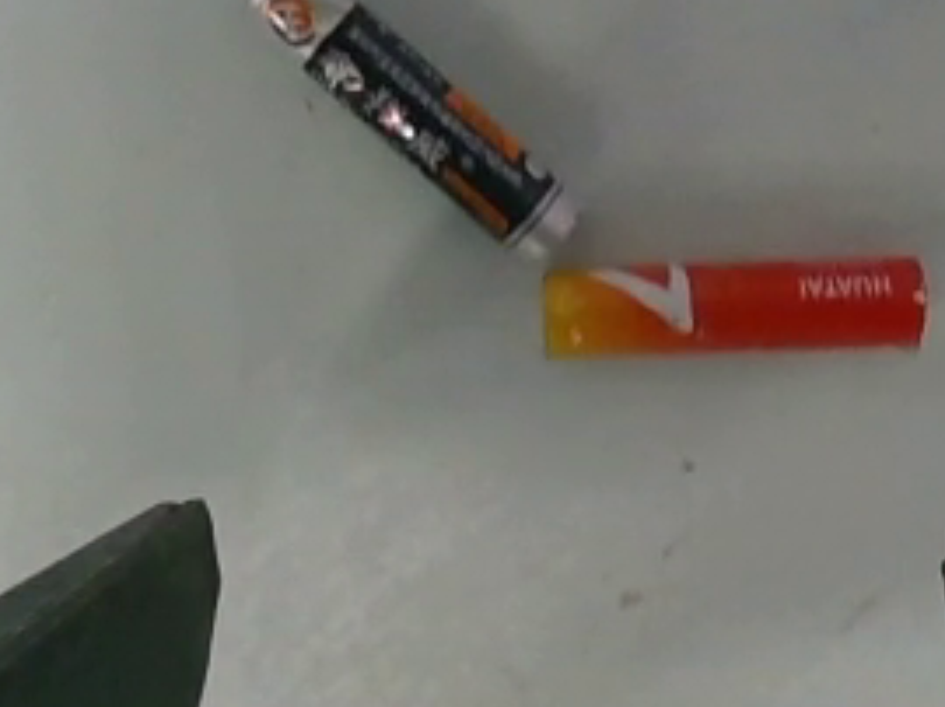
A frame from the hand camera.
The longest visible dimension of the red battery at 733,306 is 4.3 cm.
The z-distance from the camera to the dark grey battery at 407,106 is 14.5 cm.
